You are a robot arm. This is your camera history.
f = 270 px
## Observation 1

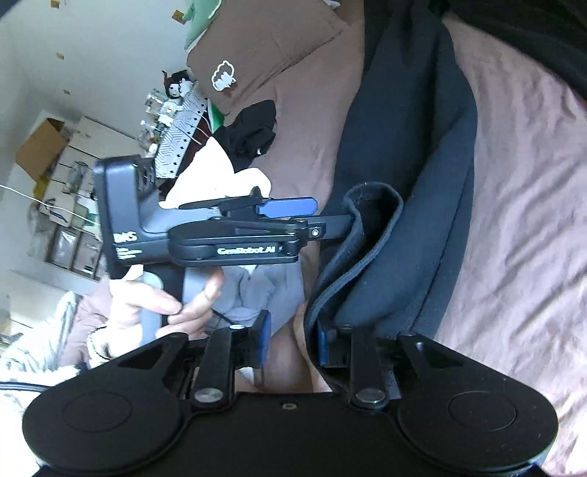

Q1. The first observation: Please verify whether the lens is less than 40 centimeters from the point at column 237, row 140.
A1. no

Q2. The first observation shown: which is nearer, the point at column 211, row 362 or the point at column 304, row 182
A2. point at column 211, row 362

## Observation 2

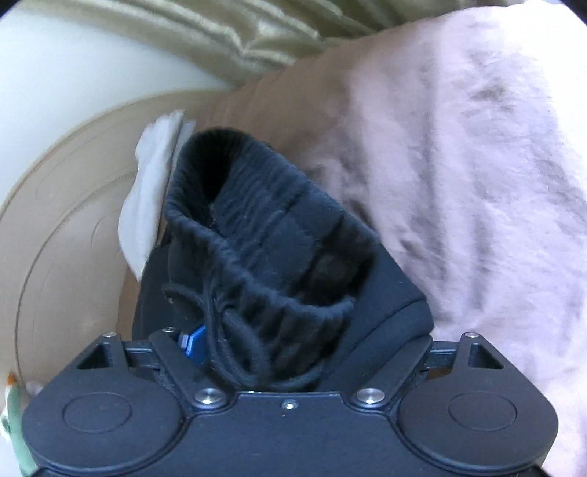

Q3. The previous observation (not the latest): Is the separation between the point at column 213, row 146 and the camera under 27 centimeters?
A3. no

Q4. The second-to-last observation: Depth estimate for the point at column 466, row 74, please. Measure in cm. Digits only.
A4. 26.5

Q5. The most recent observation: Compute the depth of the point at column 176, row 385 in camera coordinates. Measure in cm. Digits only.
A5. 6.0

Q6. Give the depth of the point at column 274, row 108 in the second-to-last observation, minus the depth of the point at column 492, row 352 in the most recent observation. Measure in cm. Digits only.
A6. 56.4

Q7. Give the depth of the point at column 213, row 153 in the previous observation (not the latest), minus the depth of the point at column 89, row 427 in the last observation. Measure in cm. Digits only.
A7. 51.3

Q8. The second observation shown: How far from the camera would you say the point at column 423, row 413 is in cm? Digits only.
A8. 4.7

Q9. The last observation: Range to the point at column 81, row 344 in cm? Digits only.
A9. 59.6

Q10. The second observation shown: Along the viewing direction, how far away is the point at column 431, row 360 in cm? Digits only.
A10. 8.1

